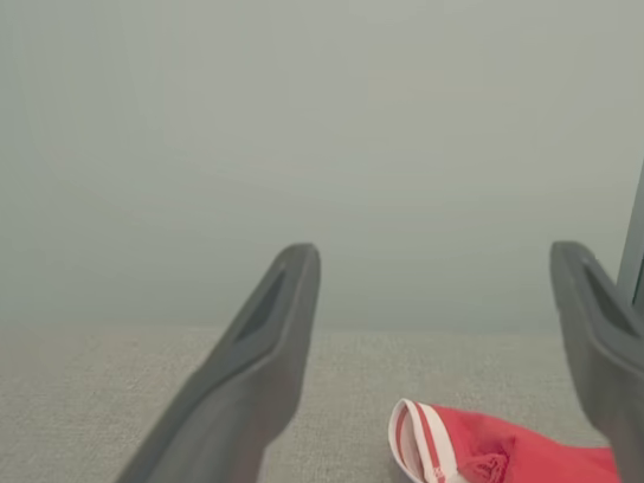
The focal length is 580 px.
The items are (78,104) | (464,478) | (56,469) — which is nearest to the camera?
(464,478)

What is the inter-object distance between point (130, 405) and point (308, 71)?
1.270 feet

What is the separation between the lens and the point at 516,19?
0.578m

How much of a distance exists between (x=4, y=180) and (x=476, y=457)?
0.629m

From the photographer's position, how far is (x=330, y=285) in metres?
0.717

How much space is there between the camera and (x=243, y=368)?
80 millimetres

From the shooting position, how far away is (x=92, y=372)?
0.403 meters

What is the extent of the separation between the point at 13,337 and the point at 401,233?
1.286 ft

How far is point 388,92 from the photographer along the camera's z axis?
2.047 ft

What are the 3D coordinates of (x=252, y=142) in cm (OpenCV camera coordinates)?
(-7.2, -10.8, 66.0)

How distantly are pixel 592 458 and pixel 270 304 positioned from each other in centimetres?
22.4

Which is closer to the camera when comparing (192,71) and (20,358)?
(20,358)

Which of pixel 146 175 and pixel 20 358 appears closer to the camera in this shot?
pixel 20 358

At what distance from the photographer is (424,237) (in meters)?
0.688

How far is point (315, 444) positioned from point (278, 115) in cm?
40.9

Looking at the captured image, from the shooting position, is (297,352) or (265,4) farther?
(265,4)

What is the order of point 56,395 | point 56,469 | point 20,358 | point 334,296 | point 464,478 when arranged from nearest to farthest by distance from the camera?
point 464,478, point 56,469, point 56,395, point 20,358, point 334,296

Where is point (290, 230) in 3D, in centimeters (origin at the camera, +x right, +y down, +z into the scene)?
(-3.3, -1.3, 69.7)

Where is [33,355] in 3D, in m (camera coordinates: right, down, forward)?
(-0.187, 0.075, 0.429)

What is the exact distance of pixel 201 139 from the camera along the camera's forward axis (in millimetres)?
664

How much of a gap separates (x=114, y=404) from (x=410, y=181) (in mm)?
400

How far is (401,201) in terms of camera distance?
0.672 meters

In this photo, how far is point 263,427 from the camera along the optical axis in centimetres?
8.1
